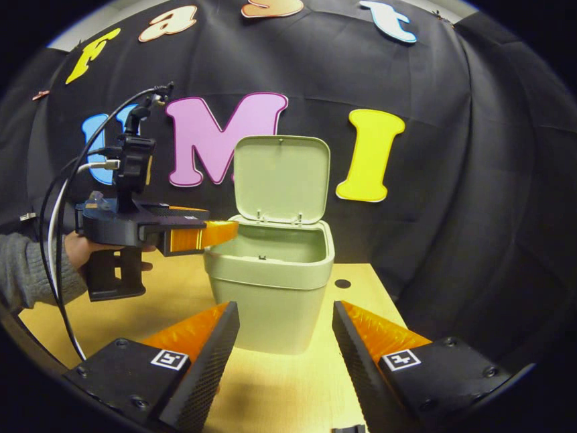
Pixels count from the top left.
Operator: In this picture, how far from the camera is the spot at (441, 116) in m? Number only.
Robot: 0.454
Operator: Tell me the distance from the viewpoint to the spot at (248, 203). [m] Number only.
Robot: 0.460
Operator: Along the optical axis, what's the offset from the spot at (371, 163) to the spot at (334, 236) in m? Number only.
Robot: 0.153
